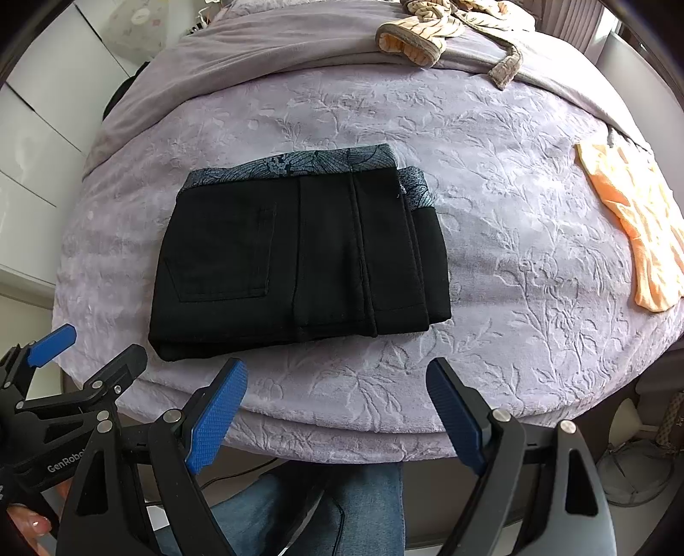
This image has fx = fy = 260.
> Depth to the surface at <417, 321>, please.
18.1 cm
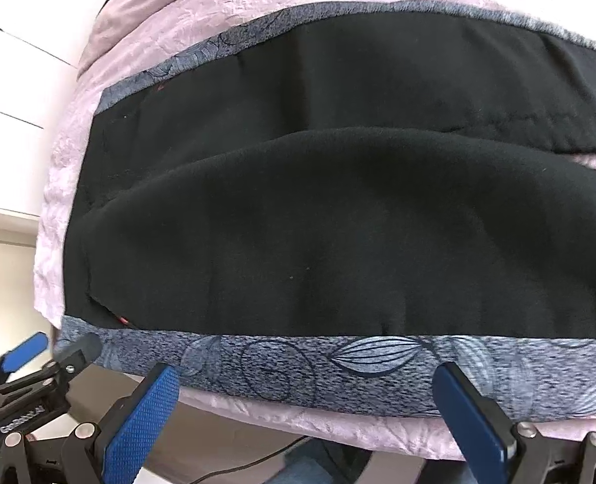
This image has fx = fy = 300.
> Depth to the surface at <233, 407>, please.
19.2 cm
